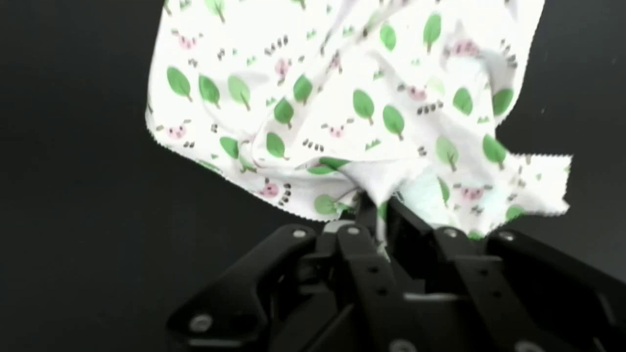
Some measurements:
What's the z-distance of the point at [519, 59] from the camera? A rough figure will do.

8 inches

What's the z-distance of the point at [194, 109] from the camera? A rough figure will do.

9 inches

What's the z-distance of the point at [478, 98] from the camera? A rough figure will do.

8 inches

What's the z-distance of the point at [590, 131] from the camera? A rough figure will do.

9 inches

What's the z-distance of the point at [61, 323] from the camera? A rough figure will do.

12 inches

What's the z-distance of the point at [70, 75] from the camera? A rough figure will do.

10 inches

